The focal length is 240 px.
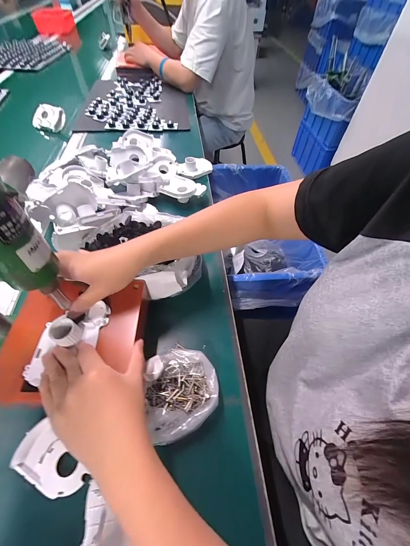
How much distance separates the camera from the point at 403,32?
2.917 ft

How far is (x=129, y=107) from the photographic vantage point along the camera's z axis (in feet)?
2.66

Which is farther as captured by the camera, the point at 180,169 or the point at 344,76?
the point at 344,76

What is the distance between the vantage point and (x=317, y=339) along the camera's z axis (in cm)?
26.4

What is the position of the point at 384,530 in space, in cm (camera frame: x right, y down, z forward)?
(11.8, 16.9, 15.7)

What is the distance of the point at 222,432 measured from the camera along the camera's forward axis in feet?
0.97

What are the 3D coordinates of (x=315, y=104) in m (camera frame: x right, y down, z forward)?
(0.669, -1.027, 1.455)

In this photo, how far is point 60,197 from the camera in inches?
15.61

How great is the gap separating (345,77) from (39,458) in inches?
77.96

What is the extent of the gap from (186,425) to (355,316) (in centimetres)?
22.1

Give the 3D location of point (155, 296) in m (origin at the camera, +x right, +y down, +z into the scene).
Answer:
(-0.076, 0.037, 0.368)

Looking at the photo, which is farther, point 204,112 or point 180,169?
point 204,112

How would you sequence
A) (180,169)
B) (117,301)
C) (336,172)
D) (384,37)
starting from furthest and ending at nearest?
(384,37)
(180,169)
(117,301)
(336,172)

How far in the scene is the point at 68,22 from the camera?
1320 millimetres

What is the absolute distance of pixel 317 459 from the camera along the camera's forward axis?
21.5 cm

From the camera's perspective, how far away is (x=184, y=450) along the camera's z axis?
0.28 metres

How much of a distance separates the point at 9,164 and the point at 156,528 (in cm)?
32.3

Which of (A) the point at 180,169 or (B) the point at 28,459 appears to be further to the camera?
(A) the point at 180,169

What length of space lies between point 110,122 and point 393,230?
824mm

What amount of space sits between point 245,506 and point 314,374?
15.3 centimetres

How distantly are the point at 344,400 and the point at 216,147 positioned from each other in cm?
127.0

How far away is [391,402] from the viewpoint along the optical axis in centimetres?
18.1

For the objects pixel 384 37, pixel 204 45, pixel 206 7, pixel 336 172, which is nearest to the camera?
pixel 336 172
